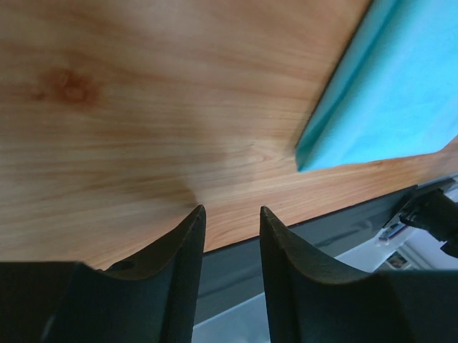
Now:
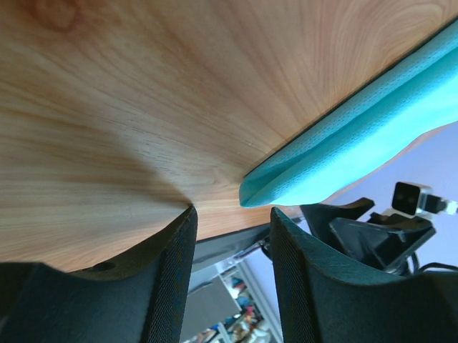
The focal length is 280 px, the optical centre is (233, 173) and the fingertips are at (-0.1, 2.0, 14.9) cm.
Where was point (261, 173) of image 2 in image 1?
[307, 138]
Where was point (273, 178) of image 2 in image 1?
[317, 138]
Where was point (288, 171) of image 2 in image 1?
[327, 126]
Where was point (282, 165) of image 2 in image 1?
[321, 123]
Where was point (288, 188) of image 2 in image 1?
[330, 142]
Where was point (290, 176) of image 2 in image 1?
[329, 130]
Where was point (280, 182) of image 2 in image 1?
[323, 139]
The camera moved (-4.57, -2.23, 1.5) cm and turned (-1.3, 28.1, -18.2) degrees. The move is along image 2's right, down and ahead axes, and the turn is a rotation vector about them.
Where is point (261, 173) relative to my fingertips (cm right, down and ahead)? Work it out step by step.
Same point in image 1: (307, 138)
Lens distortion: small
Without the rotation = (307, 138) rotated by (1.3, -28.1, 18.2) degrees = (177, 135)
Parallax in x = 177 - 261 = -84 px
Pixels from centre = 177 - 233 = -56 px
Depth = (focal length × move right - pixels from centre × move ahead) / parallax = (280 × (-4.57) - (-56) × 1.5) / (-84) = (-1279.6 - (-84)) / (-84) = -1195.6 / (-84) = 14.2 cm
Right of the camera = (x - centre x) × depth / focal length = (261 - 233) × 14.2 / 280 = 1.4 cm
Down from the camera = (y - centre y) × depth / focal length = (173 - 173) × 14.2 / 280 = 0.0 cm
Offset = (right, down, depth) - fingertips = (1.4, 0.0, 14.2) - (-0.1, 2.0, 14.9) = (1.5, -2.0, -0.7) cm
Between the fingers? maybe
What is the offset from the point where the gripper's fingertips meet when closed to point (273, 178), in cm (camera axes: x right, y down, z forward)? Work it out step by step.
Same point in image 1: (317, 138)
Lens distortion: small
Without the rotation = (317, 138) rotated by (1.3, -28.1, 18.2) degrees = (186, 138)
Parallax in x = 186 - 273 = -87 px
Pixels from centre = 186 - 233 = -47 px
Depth = (focal length × move right - pixels from centre × move ahead) / parallax = (280 × (-4.57) - (-47) × 1.5) / (-87) = (-1279.6 - (-70.5)) / (-87) = -1209.1 / (-87) = 13.9 cm
Right of the camera = (x - centre x) × depth / focal length = (273 - 233) × 13.9 / 280 = 2.0 cm
Down from the camera = (y - centre y) × depth / focal length = (178 - 173) × 13.9 / 280 = 0.2 cm
Offset = (right, down, depth) - fingertips = (2.0, 0.2, 13.9) - (-0.1, 2.0, 14.9) = (2.1, -1.8, -1.0) cm
Between the fingers? no
